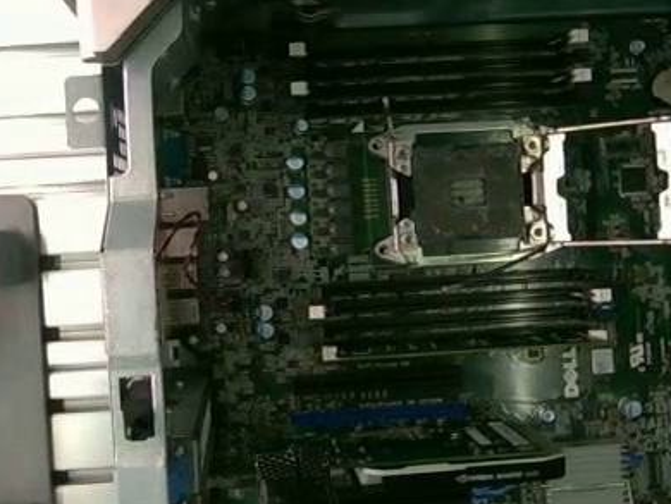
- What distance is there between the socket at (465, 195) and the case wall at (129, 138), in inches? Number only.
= 8.1
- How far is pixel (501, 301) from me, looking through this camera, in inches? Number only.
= 14.8
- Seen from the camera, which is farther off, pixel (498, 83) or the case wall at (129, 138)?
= pixel (498, 83)
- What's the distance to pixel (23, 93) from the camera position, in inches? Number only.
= 14.2
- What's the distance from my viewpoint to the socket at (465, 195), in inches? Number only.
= 14.7
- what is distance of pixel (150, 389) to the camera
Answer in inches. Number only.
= 8.2
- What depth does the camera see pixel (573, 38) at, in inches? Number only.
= 14.3
